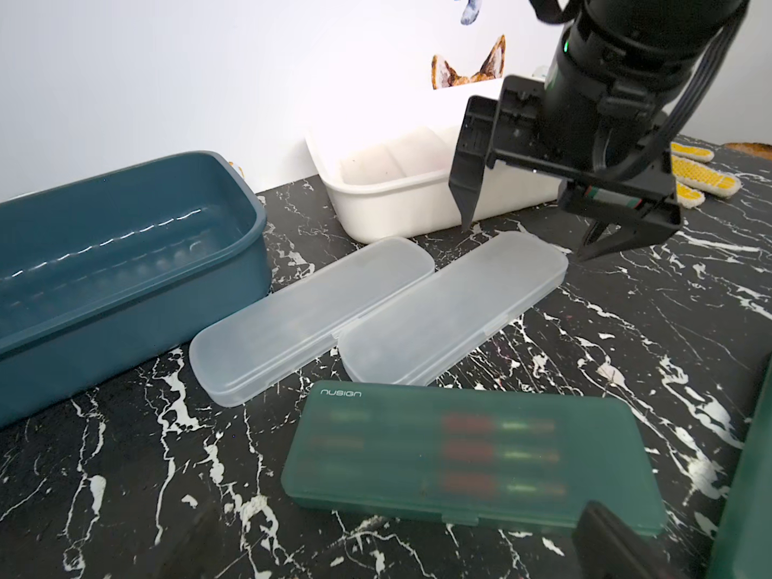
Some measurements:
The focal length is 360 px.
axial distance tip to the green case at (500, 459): 8.4cm
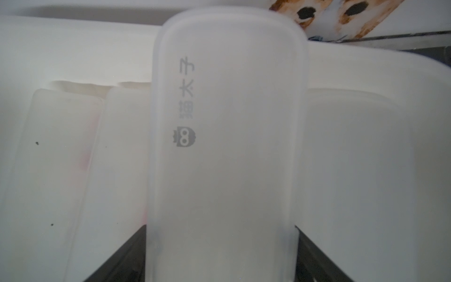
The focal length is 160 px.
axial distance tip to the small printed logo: 1.1cm
